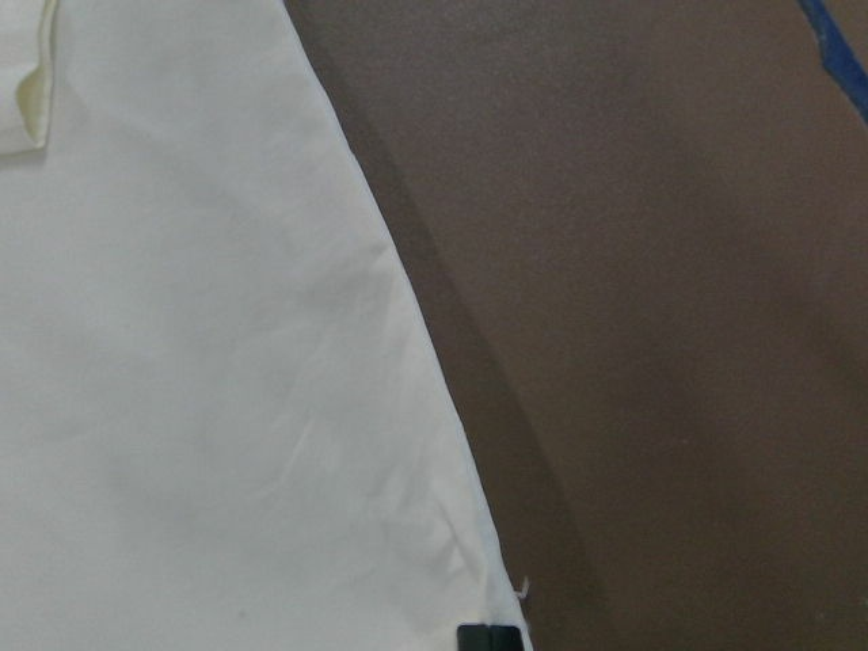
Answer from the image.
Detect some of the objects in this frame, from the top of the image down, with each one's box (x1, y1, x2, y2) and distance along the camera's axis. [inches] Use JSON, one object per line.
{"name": "white cloth", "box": [0, 0, 524, 651], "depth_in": 7.4}
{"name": "white cloth", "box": [0, 0, 56, 155], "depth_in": 8.7}

